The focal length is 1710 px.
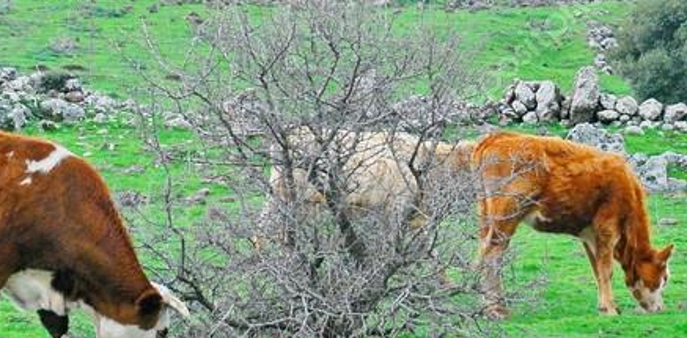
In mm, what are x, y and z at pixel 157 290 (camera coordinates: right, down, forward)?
(-1418, 927, 13277)

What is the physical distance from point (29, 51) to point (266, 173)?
2525cm

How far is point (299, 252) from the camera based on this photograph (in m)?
13.7

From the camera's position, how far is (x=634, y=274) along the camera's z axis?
58.2ft

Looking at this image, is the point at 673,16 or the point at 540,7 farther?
the point at 540,7

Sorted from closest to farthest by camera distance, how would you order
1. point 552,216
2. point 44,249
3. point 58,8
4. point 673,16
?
point 44,249 → point 552,216 → point 673,16 → point 58,8

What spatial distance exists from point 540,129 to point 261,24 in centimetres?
1890

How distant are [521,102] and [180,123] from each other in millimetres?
18567

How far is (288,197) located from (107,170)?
13544mm

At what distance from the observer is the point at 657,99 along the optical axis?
3724cm

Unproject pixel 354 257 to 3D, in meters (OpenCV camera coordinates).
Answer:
(0.09, 0.71, 13.83)

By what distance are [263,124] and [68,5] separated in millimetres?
33119

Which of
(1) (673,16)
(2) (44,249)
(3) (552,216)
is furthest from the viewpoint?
(1) (673,16)

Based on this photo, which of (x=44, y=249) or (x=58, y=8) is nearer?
(x=44, y=249)

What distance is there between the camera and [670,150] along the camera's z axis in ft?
102

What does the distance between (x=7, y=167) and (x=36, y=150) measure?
0.30 metres

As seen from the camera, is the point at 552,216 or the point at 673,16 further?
the point at 673,16

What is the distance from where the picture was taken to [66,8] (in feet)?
149

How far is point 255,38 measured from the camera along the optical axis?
1362 cm

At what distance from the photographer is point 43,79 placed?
3299 centimetres

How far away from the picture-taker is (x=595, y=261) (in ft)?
58.8

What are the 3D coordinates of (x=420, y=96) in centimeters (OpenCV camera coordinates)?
(64, -60, 1412)

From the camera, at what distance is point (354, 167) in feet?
44.7
